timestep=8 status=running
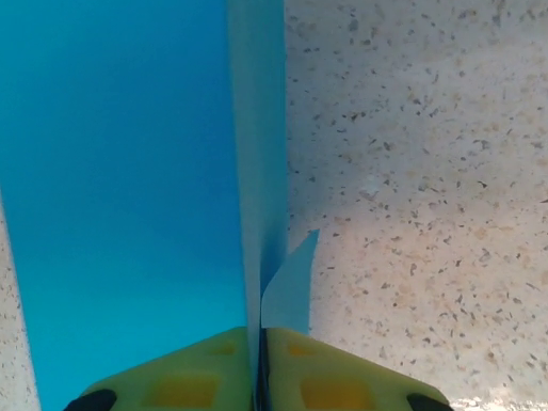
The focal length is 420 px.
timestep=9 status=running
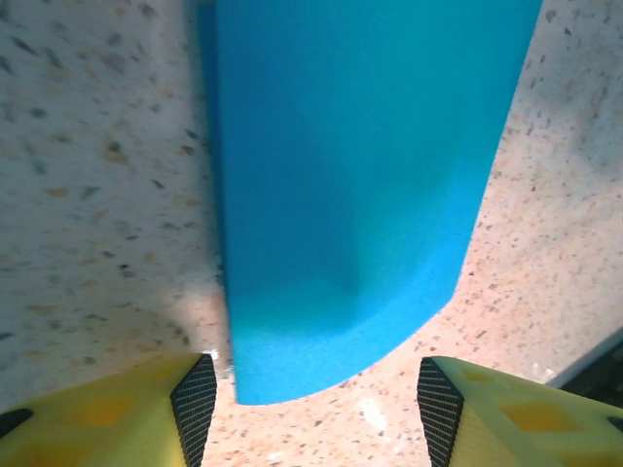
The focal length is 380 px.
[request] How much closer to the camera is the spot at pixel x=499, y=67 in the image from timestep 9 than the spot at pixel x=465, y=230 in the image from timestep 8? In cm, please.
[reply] 5.9 centimetres.
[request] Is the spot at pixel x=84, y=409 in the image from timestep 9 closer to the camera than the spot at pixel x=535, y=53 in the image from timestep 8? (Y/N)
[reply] Y.
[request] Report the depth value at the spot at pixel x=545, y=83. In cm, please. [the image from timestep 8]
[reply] 15.4 centimetres.
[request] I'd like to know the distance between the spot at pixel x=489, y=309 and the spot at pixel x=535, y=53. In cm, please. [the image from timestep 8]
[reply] 9.7 centimetres.
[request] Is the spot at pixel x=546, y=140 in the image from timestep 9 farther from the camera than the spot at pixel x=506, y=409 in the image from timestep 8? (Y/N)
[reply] N.
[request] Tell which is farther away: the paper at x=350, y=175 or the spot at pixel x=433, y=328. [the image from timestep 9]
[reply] The spot at pixel x=433, y=328.
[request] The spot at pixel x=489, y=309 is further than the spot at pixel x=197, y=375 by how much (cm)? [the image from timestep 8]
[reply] 9.5 centimetres.
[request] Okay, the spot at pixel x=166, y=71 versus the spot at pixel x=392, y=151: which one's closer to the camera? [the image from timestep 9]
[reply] The spot at pixel x=166, y=71.
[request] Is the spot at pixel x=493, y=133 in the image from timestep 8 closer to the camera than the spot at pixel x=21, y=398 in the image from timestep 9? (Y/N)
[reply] N.
